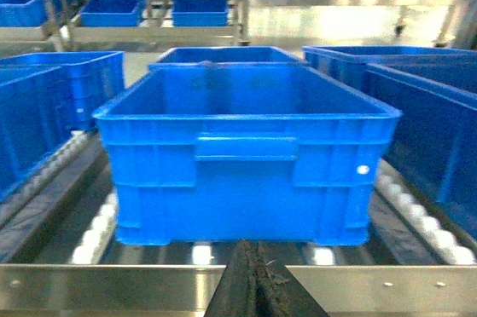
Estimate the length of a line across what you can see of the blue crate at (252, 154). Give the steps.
Physical span ≈ 29.6 cm
Opposite edges: (109, 154), (381, 154)
Span in the image = 381 − 109 = 272 px
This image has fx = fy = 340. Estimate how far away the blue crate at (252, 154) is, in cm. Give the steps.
Depth = focal length × physical span / span in the image = 340 × 29.6 / 272 = 37.0 cm
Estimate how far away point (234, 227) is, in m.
0.421
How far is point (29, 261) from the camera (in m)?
0.436
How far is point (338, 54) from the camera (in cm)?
89.1
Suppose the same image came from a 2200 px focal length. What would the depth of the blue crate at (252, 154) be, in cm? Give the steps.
Depth = focal length × physical span / span in the image = 2200 × 29.6 / 272 = 239.4 cm
